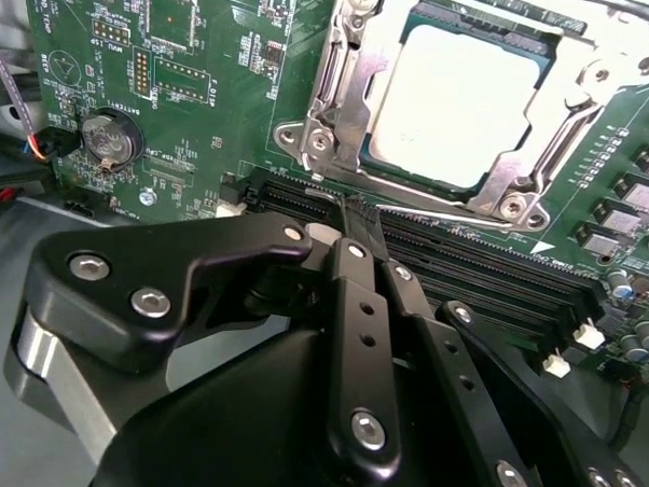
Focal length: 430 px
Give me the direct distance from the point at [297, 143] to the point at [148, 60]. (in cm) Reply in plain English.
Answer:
It comes to 5.8 centimeters.
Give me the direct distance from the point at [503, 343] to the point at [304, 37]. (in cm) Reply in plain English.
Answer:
It comes to 10.7 centimeters.
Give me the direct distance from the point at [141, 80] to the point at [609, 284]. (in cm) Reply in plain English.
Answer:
It comes to 18.8 centimeters.
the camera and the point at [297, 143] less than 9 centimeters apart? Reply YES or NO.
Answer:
NO
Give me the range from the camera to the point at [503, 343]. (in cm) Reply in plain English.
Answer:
11.5 centimeters.
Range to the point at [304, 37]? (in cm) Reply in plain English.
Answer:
Its depth is about 13.2 centimeters.
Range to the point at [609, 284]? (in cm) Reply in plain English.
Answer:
Somewhere near 16.1 centimeters.
